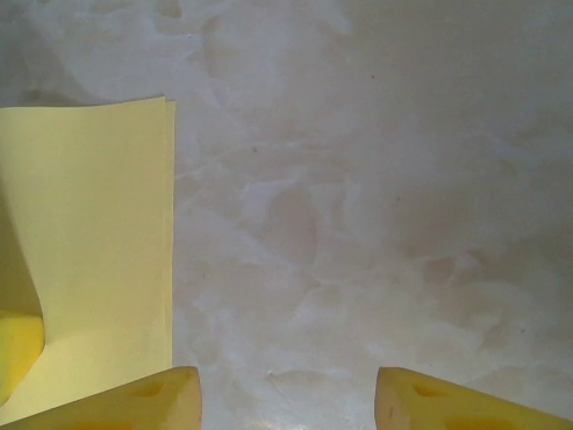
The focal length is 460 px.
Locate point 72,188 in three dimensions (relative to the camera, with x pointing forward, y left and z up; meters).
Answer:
(0.201, 0.095, 0.012)

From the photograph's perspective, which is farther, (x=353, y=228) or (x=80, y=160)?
(x=80, y=160)

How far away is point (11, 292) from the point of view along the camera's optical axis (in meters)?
0.222

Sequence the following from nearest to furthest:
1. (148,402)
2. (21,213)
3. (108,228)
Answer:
(148,402)
(108,228)
(21,213)

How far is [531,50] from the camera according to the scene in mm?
121

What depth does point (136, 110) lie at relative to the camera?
184 millimetres

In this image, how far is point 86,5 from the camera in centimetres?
19.7

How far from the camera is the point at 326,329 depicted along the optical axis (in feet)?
0.487

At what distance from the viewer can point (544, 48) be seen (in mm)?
120

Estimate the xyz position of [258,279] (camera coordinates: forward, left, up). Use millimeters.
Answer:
(160, 10, -22)

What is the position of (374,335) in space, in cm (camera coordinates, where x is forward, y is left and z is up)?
(14.1, -2.7, -3.7)

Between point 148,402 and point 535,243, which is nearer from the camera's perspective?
point 148,402

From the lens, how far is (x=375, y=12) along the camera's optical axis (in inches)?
5.52

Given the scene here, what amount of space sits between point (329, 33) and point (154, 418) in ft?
0.405

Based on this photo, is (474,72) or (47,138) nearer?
(474,72)

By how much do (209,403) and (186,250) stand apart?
58 mm

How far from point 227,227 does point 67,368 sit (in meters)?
0.108

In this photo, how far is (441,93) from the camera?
5.19 inches

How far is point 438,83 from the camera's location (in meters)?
0.132

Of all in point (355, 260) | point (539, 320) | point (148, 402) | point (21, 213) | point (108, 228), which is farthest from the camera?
point (21, 213)

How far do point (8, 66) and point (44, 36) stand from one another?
0.094 feet

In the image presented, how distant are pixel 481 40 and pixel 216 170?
3.74 inches

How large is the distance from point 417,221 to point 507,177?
2.7 centimetres
